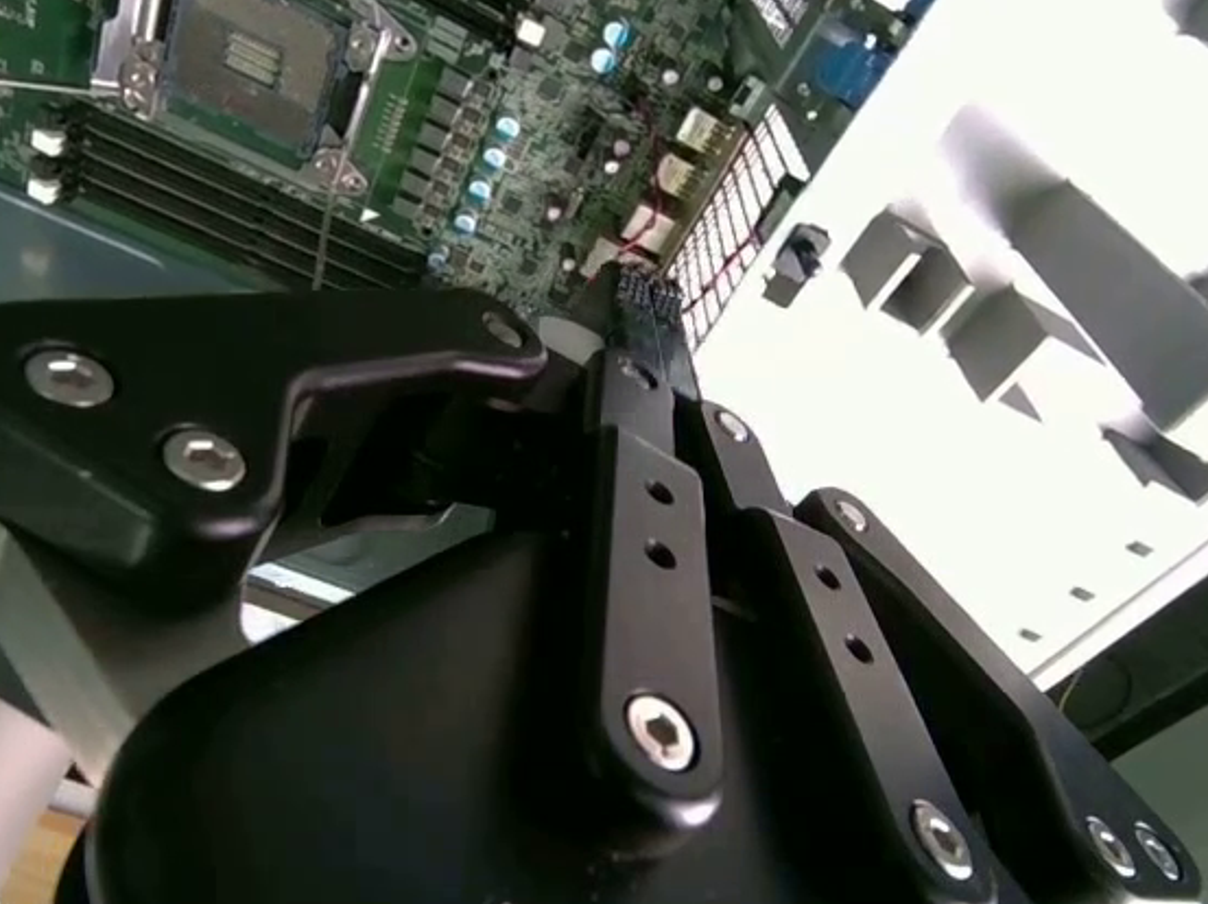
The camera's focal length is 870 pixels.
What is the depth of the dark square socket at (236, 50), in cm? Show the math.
True span ≈ 5.7 cm
Endpoints: (173, 24), (330, 90)
Span in pixels = √((330 - 173)² + (90 - 24)²) = 170 px
Depth = focal length · true span / span in pixels = 870 · 5.7 / 170 = 29.2 cm
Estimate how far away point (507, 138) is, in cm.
31.9
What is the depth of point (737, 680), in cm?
9.2
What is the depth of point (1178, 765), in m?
1.750
